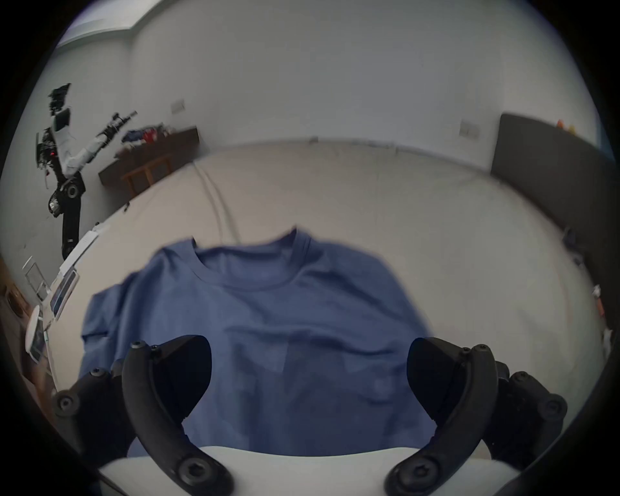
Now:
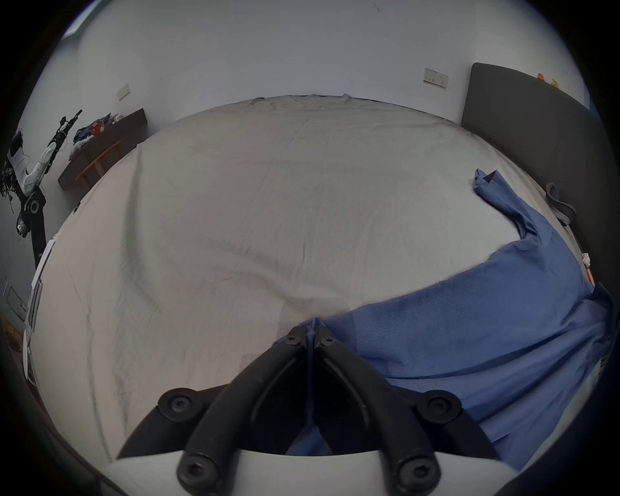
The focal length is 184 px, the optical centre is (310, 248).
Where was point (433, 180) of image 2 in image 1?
[468, 237]
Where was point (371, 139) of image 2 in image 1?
[424, 200]
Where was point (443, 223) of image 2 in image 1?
[474, 270]
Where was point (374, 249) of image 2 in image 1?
[437, 285]
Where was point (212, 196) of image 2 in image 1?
[324, 237]
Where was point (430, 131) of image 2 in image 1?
[465, 186]
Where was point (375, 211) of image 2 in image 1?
[435, 262]
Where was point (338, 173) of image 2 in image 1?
[409, 231]
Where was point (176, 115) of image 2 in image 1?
[232, 140]
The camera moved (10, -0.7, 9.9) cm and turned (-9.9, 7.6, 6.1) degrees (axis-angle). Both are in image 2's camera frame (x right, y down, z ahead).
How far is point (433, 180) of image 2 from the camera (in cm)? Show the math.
Match in image 1: (468, 237)
Lens distortion: too large to triangulate
Depth ≈ 22.4 cm
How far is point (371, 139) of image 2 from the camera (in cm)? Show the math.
Match in image 1: (424, 200)
Lens distortion: too large to triangulate
Depth ≈ 31.5 cm
